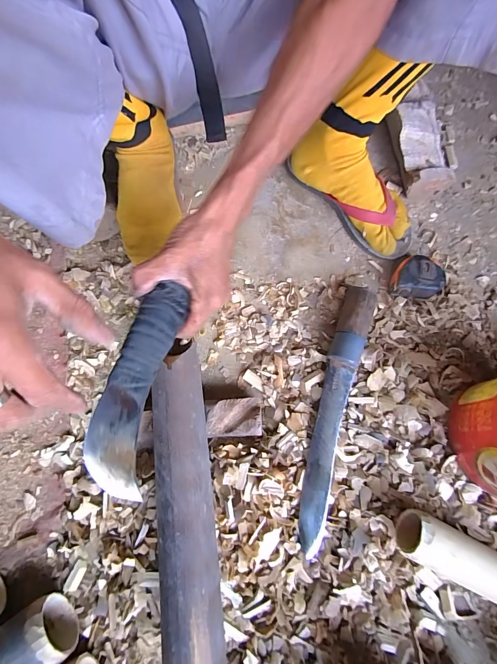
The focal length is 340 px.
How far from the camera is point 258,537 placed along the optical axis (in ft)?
1.20

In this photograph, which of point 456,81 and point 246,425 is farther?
point 456,81

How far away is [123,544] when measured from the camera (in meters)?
0.36

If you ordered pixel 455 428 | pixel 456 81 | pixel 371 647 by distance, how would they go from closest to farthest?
pixel 371 647 → pixel 455 428 → pixel 456 81

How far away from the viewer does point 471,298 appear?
19.46 inches

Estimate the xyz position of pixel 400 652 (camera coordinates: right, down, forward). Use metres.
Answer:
(0.157, 0.332, 0.352)

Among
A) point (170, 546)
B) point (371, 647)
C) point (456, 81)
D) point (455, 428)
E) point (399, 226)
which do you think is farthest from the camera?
point (456, 81)

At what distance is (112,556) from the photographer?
35.6 cm

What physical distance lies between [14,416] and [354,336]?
0.36m

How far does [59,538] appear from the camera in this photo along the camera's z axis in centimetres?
37.4

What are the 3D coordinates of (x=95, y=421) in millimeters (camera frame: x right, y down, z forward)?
(-111, 65, 246)

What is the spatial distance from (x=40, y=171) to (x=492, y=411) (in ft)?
1.51

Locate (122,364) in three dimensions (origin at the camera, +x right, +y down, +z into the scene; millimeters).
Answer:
(-99, 25, 266)

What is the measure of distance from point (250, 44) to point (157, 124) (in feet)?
0.42

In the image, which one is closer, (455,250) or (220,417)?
(220,417)

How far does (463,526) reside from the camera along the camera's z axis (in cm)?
39.2

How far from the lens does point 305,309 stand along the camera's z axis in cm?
48.2

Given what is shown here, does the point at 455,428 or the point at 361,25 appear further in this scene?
the point at 455,428

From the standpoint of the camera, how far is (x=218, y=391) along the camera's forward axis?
17.44 inches

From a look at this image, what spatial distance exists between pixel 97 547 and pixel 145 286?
297 mm

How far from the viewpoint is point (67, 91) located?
0.682 ft

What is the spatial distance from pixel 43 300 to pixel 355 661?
0.45 m

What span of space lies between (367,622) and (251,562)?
13.9 centimetres
